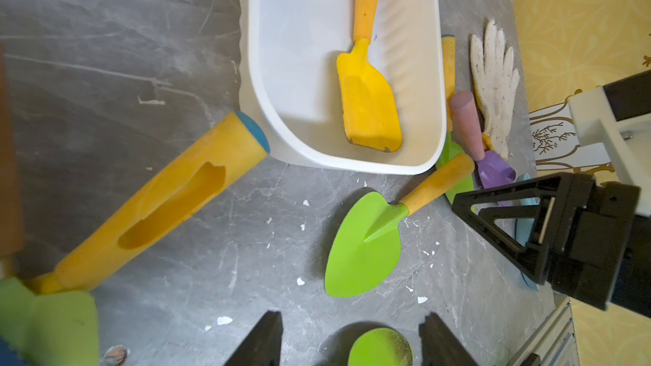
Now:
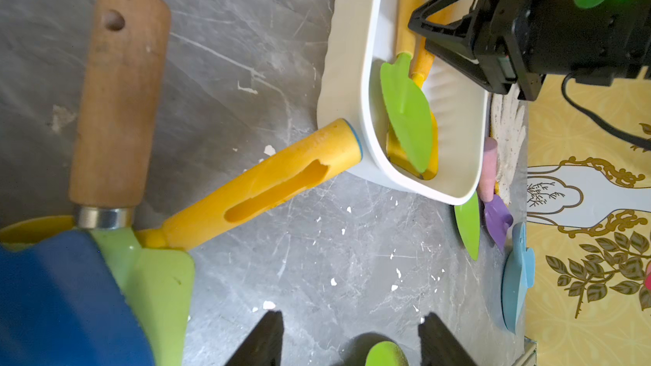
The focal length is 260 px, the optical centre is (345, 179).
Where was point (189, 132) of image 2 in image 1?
[88, 161]
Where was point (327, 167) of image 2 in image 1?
[223, 168]
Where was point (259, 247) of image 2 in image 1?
[200, 264]
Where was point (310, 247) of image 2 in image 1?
[264, 251]
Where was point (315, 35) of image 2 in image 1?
[227, 25]
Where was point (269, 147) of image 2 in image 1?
hidden
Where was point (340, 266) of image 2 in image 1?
[305, 264]
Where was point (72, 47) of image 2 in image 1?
out of view
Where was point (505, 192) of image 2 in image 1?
[500, 146]
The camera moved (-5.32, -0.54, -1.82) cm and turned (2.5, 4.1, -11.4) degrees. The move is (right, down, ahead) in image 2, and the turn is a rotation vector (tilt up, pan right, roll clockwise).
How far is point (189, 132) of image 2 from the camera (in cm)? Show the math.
Match in image 1: (88, 161)
Lens distortion: small
With the camera's turn undone = (88, 161) rotated by (-2.5, -4.1, 11.4) degrees = (59, 115)
Disparity in x = 59 - 189 = -130 px
Pixels from centre = 59 - 345 = -286 px
Depth = (focal length * move right - pixels from centre * move ahead) / disparity = (260 * (-5.32) - (-286) * (-1.82)) / (-130) = (-1383.2 - 520.52) / (-130) = -1903.72 / (-130) = 14.6 cm
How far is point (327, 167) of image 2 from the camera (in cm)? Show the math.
Match in image 1: (223, 168)
Lens distortion: small
With the camera's turn undone = (223, 168) rotated by (-2.5, -4.1, 11.4) degrees = (204, 152)
Disparity in x = 204 - 327 = -123 px
Pixels from centre = 204 - 345 = -141 px
Depth = (focal length * move right - pixels from centre * move ahead) / disparity = (260 * (-5.32) - (-141) * (-1.82)) / (-123) = (-1383.2 - 256.62) / (-123) = -1639.82 / (-123) = 13.3 cm
